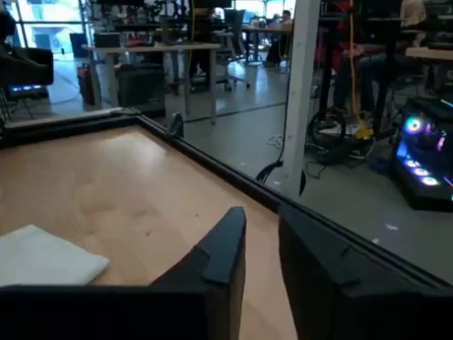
The three-part move needed to put the fingertips on the white shirt near (10, 256) is 254 mm to the left, 163 mm down and 190 mm forward.
